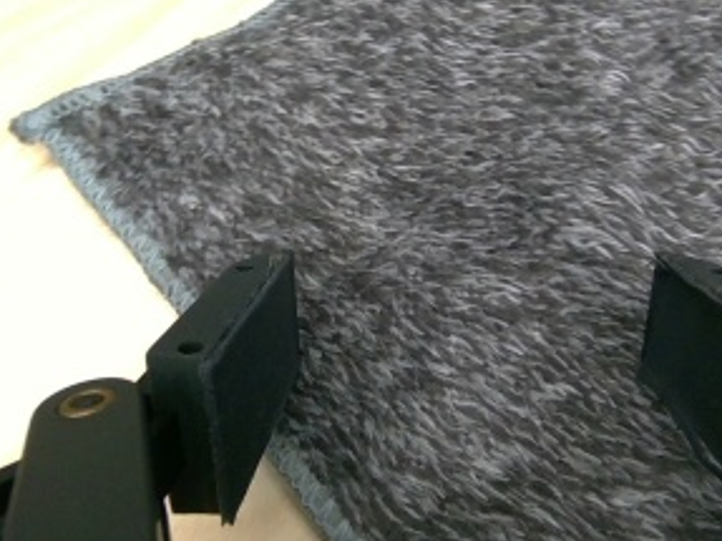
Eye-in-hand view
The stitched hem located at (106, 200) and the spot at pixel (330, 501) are 104mm apart.
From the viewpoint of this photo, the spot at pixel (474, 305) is 144mm away.
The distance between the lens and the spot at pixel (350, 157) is 163mm.
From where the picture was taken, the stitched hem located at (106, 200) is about 163mm away.
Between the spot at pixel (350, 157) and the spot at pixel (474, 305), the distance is 57mm.
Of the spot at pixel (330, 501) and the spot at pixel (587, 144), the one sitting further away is the spot at pixel (587, 144).
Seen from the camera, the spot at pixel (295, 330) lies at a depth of 116mm.
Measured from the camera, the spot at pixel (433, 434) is 135mm away.
